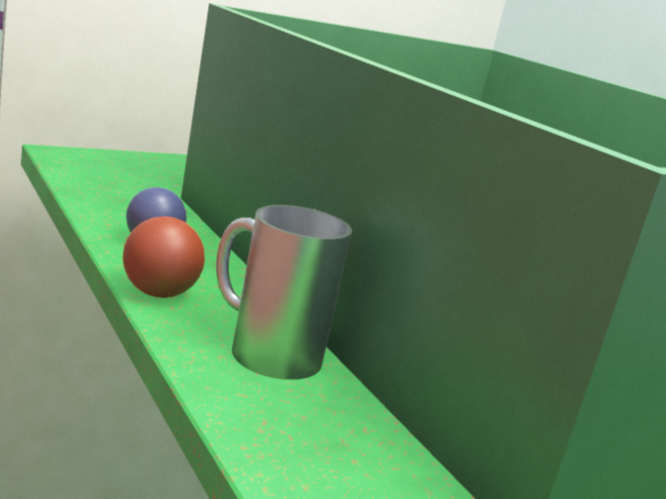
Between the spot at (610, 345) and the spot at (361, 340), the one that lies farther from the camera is the spot at (361, 340).
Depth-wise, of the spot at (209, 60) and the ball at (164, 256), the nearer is the ball at (164, 256).
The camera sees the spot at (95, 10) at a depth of 111cm.
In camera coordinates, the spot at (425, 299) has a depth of 53cm.
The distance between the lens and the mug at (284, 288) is 55cm.
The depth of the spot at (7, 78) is 109cm.
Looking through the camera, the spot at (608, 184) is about 41cm away.
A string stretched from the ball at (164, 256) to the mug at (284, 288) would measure 12cm.
